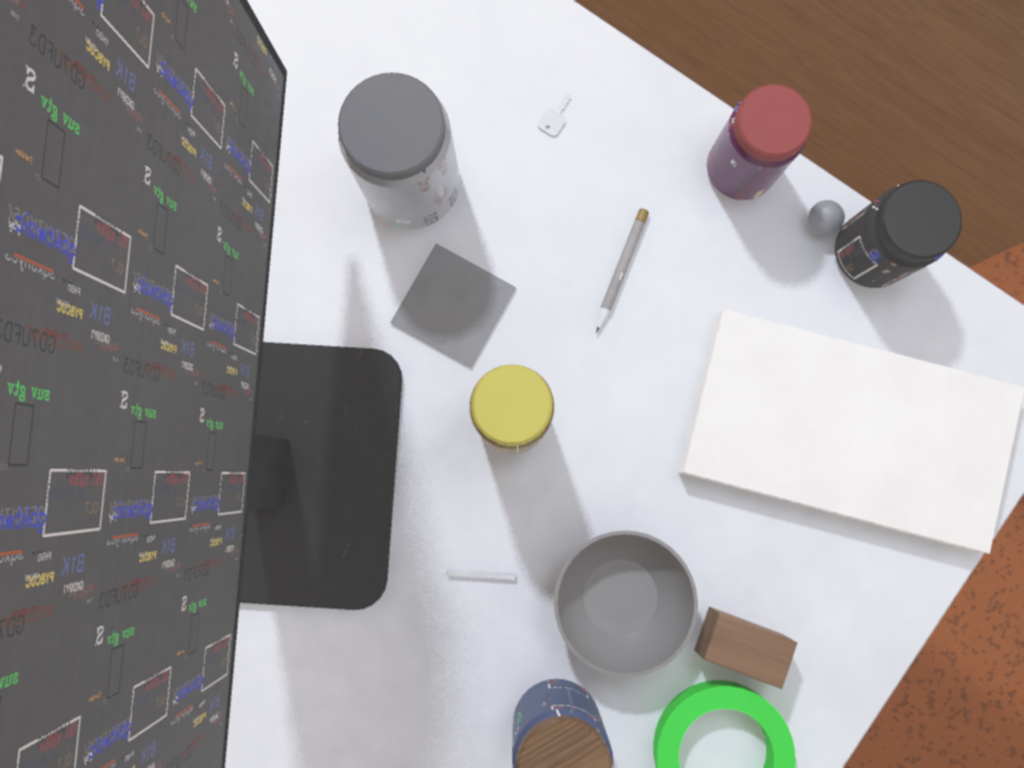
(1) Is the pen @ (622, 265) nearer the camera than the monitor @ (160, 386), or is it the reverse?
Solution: monitor
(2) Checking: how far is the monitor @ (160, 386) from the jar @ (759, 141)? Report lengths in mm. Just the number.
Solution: 472
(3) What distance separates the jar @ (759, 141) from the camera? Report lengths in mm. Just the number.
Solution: 705
